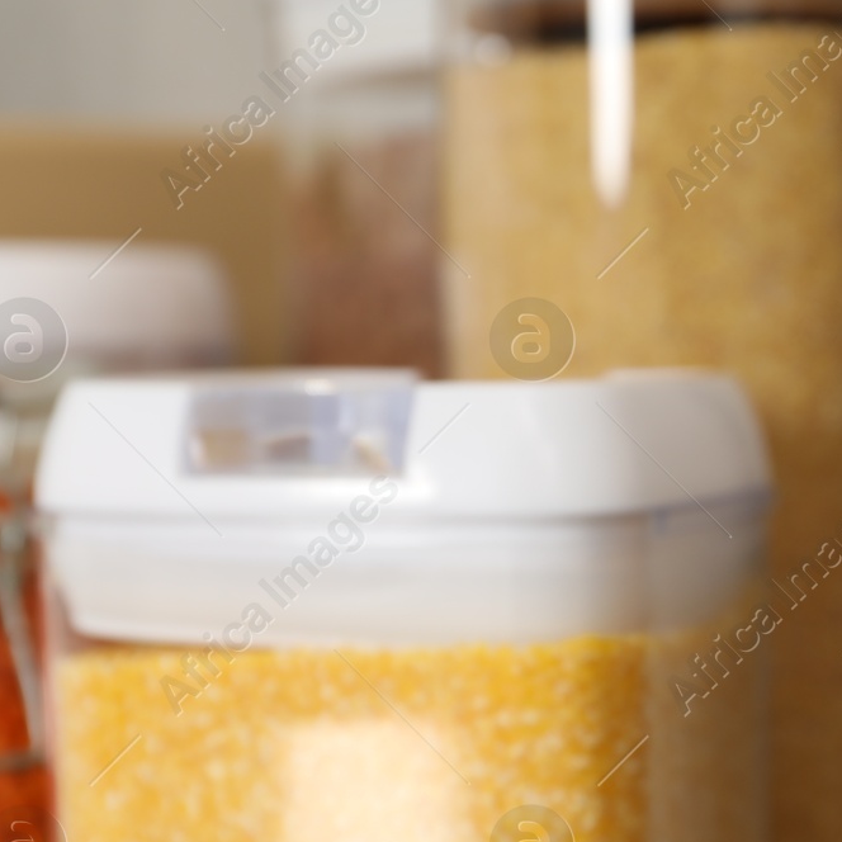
- In terms of depth, which comes first from the camera: the point at x=549, y=157 or the blurred container lid @ x=406, y=441?
- Between the point at x=549, y=157 and the blurred container lid @ x=406, y=441, the one closer to the camera is the blurred container lid @ x=406, y=441.
- In terms of depth, which comes first from the camera: the white plastic lid @ x=403, y=505 or the point at x=693, y=122?
- Between the white plastic lid @ x=403, y=505 and the point at x=693, y=122, the one closer to the camera is the white plastic lid @ x=403, y=505.
- From the camera, how far is the point at x=370, y=410, in centimeters?
- In this image, the depth of the point at x=370, y=410 is roughly 48.3 cm.
